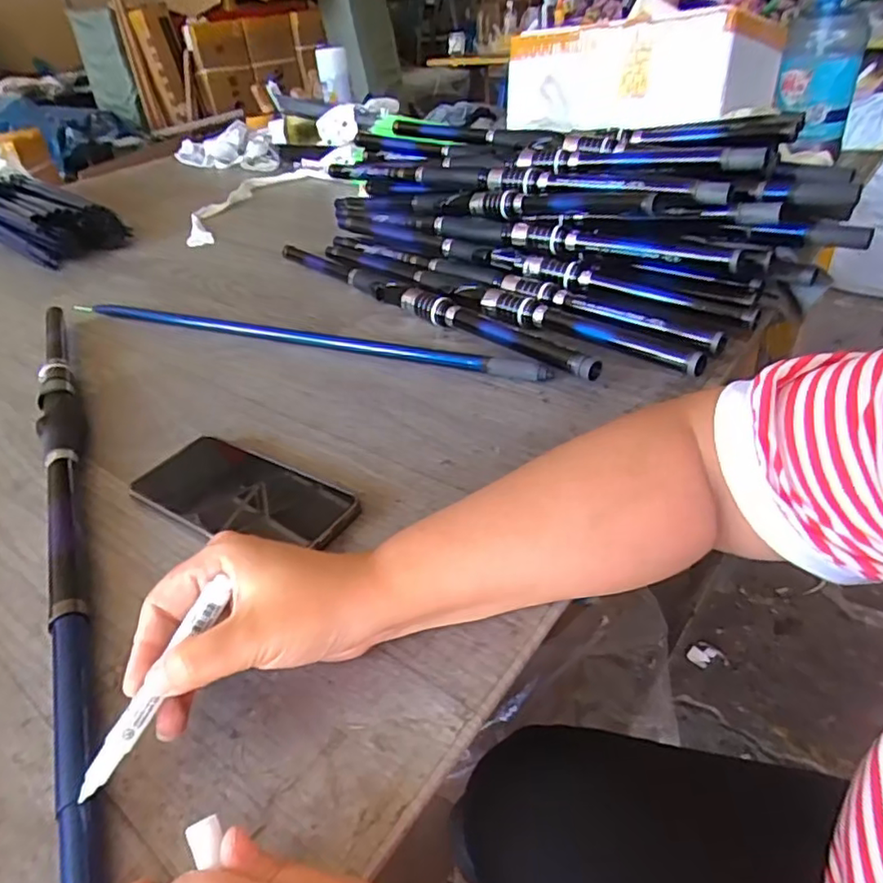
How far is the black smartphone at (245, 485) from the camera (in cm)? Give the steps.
Edges: (156, 465), (337, 538)
True span across the line of sight: about 13.4 cm
Span in the image = sqrt((337 - 156)^2 + (538 - 465)^2) = 195 px
Focal length: about 610 px
Depth = focal length * true span / span in the image = 610 * 13.4 / 195 = 41.9 cm
